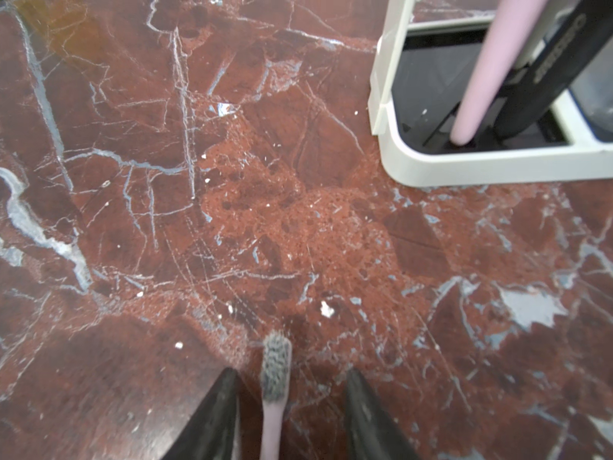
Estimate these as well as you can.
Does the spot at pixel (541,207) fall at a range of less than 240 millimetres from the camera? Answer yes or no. Yes.
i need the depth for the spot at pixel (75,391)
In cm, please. 10.2 centimetres.
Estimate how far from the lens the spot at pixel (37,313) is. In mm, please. 115 millimetres.
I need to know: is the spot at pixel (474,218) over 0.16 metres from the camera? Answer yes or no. No.
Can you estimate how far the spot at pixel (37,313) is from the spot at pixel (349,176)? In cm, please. 16.5 centimetres.
